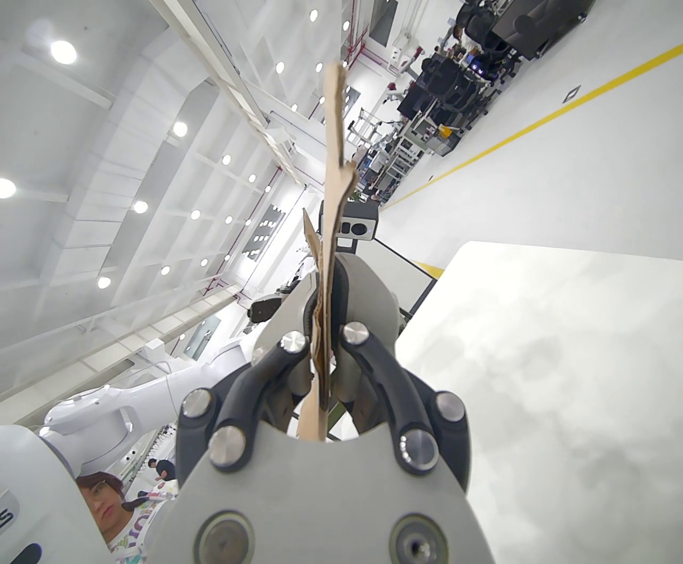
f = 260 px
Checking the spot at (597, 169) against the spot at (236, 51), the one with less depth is the spot at (597, 169).
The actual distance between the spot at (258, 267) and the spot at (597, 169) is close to 6.53 meters.
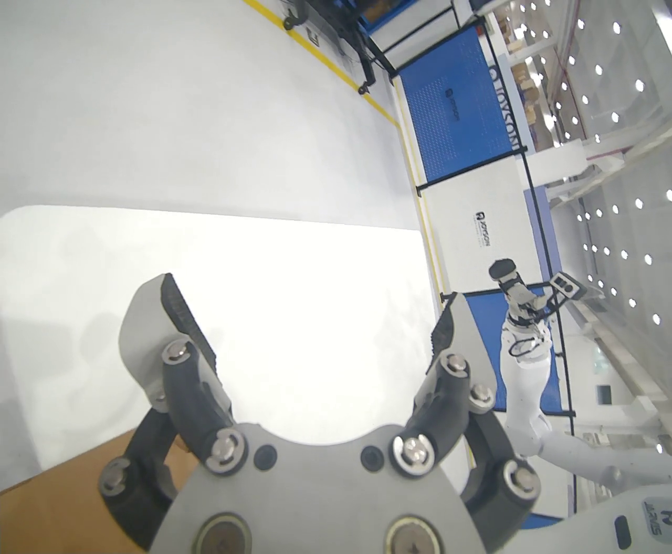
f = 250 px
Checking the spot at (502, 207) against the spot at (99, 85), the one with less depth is the spot at (99, 85).
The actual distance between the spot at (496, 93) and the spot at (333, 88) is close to 1.99 meters.
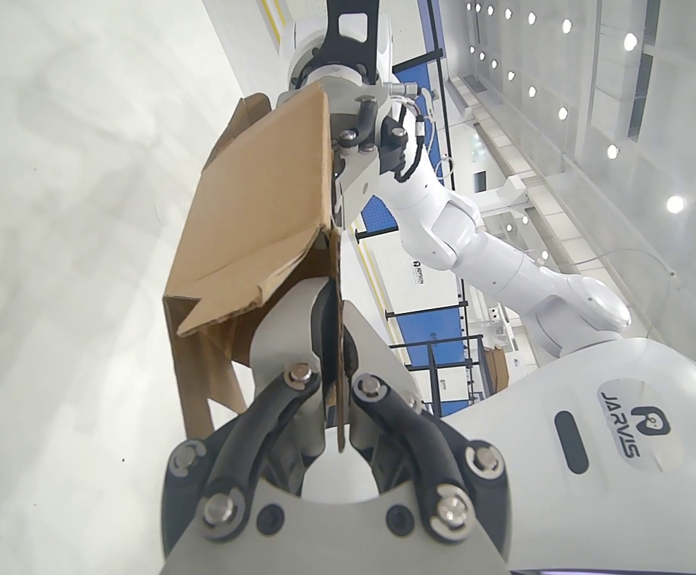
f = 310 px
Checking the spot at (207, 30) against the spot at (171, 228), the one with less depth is the spot at (171, 228).
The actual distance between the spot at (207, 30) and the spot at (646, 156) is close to 5.17 meters.
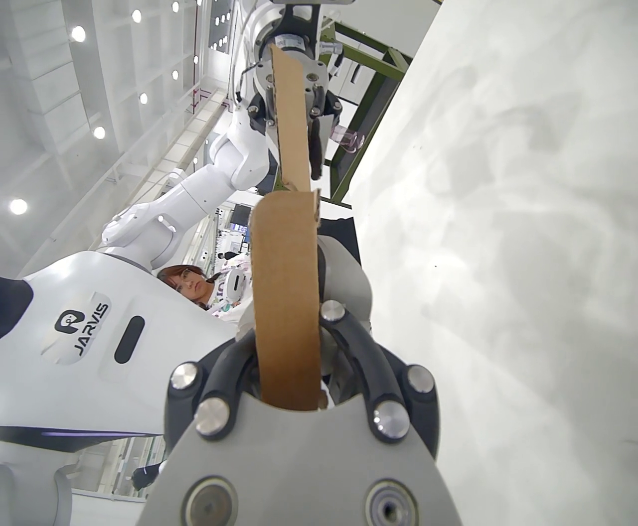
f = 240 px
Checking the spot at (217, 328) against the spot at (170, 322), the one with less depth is the spot at (170, 322).
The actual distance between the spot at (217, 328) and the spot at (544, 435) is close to 0.47 meters.
